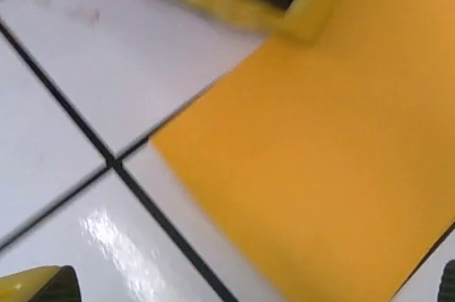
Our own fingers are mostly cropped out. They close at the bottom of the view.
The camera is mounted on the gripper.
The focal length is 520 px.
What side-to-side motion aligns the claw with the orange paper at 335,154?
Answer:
Right 3.1 cm.
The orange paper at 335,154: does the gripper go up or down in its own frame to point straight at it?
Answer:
Down.
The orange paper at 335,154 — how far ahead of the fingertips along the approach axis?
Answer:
Roughly 10.1 cm.
